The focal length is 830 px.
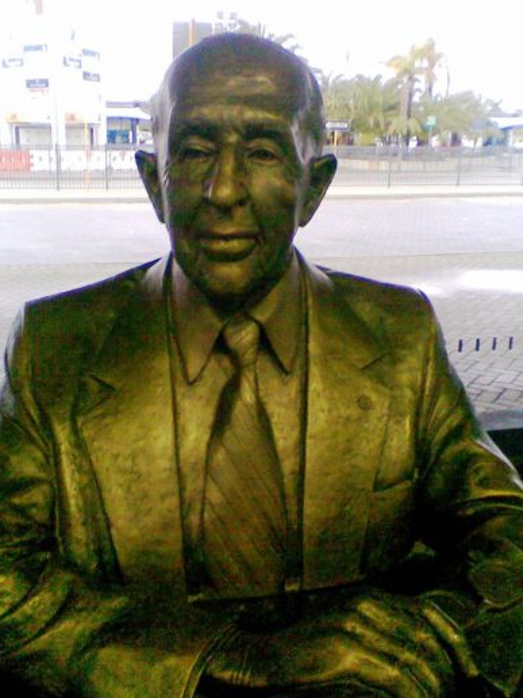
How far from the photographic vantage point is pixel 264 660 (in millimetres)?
1267

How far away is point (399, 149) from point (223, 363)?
2572 centimetres

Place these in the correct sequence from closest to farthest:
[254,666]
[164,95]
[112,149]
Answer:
[254,666]
[164,95]
[112,149]

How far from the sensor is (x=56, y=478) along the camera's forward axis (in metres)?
1.52

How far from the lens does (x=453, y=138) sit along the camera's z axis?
151ft

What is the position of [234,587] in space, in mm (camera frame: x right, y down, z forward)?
(-51, 452, 1572)

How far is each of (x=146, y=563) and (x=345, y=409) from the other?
0.46 m

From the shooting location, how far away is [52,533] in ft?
4.98

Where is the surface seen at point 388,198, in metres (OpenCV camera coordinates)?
(3.10, -3.68, 20.39)

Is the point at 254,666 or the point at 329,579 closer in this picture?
the point at 254,666

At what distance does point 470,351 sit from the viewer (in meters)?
6.51

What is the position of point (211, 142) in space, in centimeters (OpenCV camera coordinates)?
(-9, -35, 141)

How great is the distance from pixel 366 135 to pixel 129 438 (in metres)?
40.9

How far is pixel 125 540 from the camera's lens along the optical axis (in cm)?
150

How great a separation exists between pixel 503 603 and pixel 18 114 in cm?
3443

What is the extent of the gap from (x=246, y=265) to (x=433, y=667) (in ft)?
2.35

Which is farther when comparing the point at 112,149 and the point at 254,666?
the point at 112,149

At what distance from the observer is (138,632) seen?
1312 mm

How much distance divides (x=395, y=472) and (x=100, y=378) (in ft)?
1.94

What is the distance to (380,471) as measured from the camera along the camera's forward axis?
159 cm

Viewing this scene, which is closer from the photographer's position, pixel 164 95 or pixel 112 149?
pixel 164 95

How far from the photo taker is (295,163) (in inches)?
57.3

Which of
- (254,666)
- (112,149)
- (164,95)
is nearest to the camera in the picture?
(254,666)
